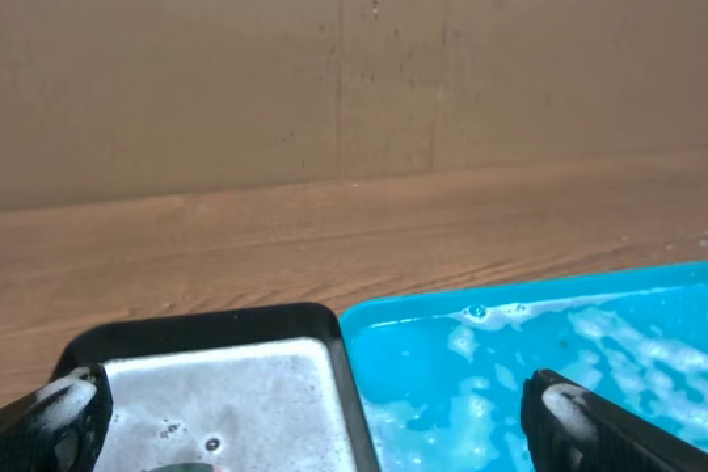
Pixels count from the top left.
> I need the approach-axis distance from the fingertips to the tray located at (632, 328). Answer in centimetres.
20.5
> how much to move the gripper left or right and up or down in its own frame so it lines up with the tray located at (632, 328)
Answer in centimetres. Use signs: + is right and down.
[25.6, 14.5]
